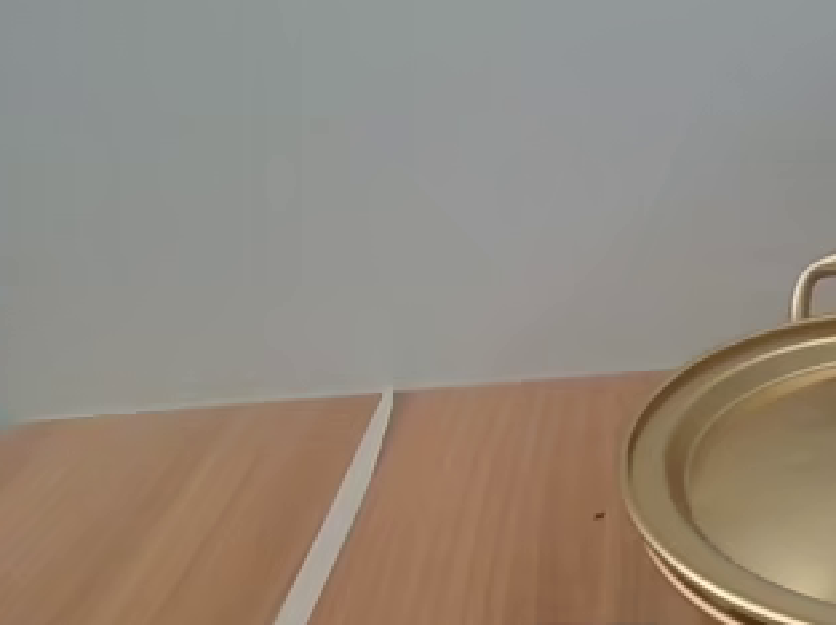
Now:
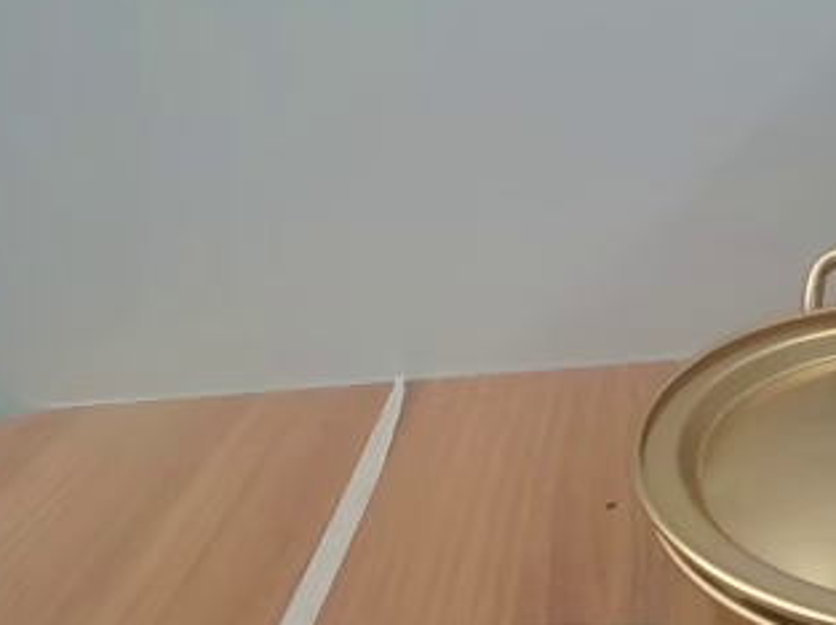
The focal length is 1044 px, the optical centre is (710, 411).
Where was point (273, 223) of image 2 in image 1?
[260, 234]
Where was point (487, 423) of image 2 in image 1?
[475, 434]
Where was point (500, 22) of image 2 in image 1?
[487, 34]
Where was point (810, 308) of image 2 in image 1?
[796, 318]
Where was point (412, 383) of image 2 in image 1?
[400, 393]
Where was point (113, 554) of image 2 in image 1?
[99, 567]
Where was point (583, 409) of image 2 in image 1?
[571, 420]
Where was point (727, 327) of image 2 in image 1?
[715, 336]
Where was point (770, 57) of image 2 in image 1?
[756, 68]
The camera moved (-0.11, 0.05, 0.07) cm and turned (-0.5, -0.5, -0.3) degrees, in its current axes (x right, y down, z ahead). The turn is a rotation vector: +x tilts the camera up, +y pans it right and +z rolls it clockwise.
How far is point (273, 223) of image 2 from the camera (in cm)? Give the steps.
Match in image 1: (260, 234)
Lens distortion: small
With the camera's turn undone = (260, 234) rotated by (0.5, 0.5, 0.3) degrees = (271, 223)
Shift in x = 271 - 273 = -2 px, too small to triangulate
Depth ~ 46.3 cm
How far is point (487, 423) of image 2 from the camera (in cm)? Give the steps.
Match in image 1: (475, 434)
Lens distortion: small
With the camera's turn undone = (475, 434) rotated by (0.5, 0.5, 0.3) degrees = (484, 424)
Shift in x = 484 - 487 = -3 px, too small to triangulate
Depth ~ 46.1 cm
